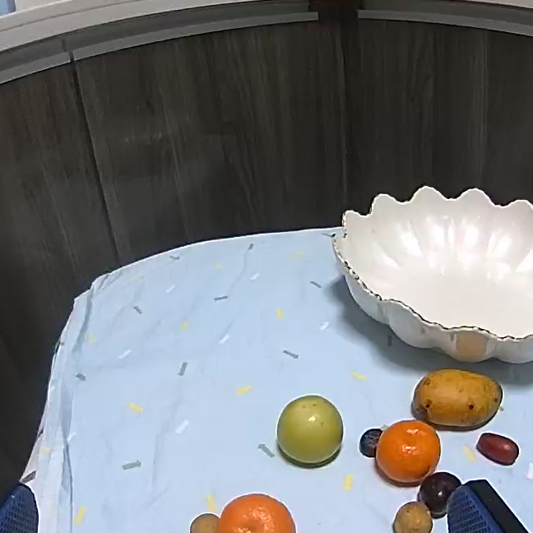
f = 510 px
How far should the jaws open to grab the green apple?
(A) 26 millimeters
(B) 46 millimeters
B
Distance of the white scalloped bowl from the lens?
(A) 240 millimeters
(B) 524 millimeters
B
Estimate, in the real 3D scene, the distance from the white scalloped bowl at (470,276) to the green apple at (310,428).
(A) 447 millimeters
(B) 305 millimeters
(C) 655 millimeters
B
